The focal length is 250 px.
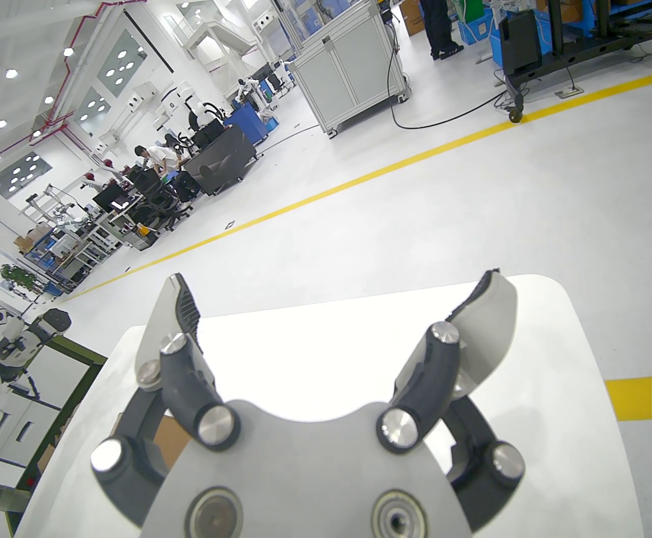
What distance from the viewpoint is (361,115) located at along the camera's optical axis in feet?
8.761

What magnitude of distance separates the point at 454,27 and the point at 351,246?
3.437 metres

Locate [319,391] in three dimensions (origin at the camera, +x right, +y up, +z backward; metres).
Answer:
(-0.002, -0.165, -0.295)

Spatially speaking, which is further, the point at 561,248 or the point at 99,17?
the point at 99,17

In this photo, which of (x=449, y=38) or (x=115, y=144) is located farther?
(x=115, y=144)

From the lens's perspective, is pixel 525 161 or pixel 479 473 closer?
pixel 479 473

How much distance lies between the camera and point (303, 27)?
204.8 cm

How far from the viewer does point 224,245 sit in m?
2.283

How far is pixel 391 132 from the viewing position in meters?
2.069

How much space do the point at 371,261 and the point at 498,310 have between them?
1.167m

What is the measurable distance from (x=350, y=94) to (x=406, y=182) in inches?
50.86

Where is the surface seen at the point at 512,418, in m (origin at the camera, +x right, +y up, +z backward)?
(0.159, -0.134, -0.187)

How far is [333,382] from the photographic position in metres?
0.292

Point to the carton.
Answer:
(170,442)

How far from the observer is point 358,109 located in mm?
2272

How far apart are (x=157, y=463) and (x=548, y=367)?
0.278 meters

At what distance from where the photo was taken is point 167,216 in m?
3.585

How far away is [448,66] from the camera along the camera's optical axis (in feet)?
8.004
